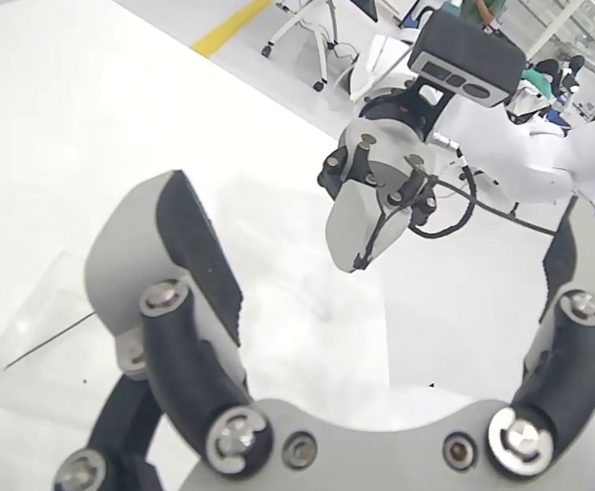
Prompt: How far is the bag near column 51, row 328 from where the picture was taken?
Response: Approximately 32.5 centimeters.

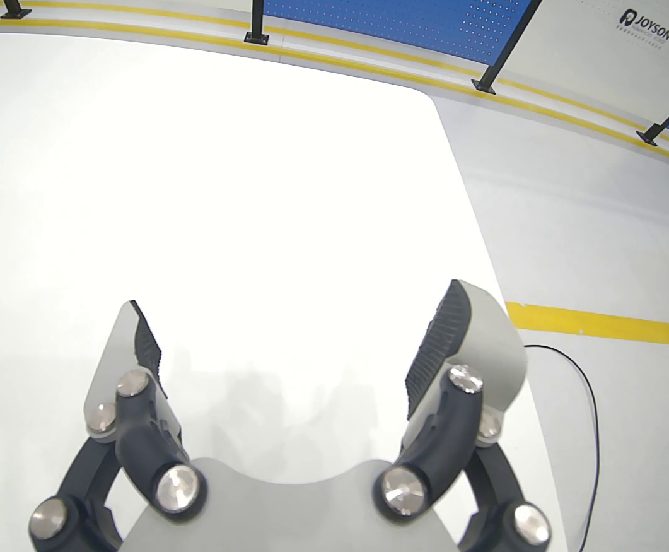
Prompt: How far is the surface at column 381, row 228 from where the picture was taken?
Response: Approximately 27.4 centimeters.

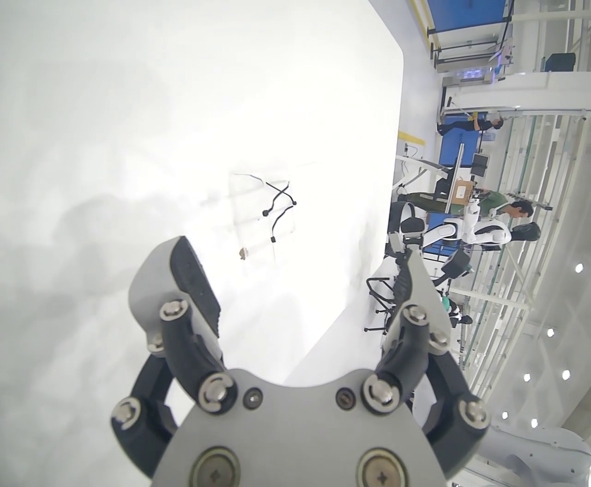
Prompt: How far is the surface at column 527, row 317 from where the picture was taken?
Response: Approximately 425.1 centimeters.

